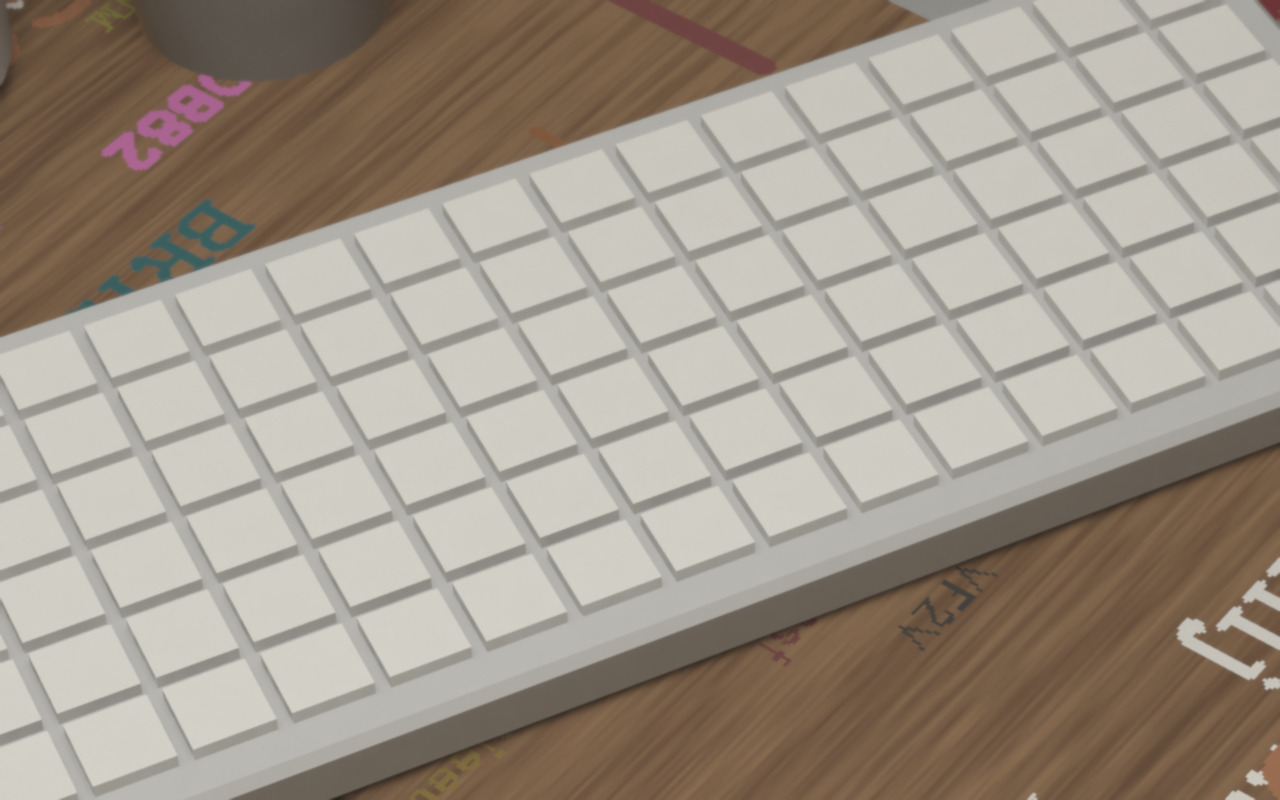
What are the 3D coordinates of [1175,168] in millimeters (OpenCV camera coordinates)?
(107, -46, 909)

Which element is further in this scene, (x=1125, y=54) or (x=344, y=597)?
(x=1125, y=54)

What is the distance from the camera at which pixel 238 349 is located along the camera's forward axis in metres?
0.884

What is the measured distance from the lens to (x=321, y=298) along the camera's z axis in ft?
2.931

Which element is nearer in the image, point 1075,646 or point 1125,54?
point 1075,646

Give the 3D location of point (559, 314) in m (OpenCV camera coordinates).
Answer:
(-0.016, -0.017, 0.887)

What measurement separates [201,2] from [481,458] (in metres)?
0.138

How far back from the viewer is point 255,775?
0.813 meters

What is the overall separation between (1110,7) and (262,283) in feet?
0.611

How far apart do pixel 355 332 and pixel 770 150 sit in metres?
0.095

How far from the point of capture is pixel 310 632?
83.6 cm

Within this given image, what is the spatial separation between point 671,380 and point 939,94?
0.318ft

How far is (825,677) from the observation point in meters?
0.841

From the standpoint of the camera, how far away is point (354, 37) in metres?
0.967

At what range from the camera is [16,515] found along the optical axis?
2.808 feet

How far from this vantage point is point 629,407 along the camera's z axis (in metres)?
0.869

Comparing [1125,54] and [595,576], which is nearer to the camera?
[595,576]
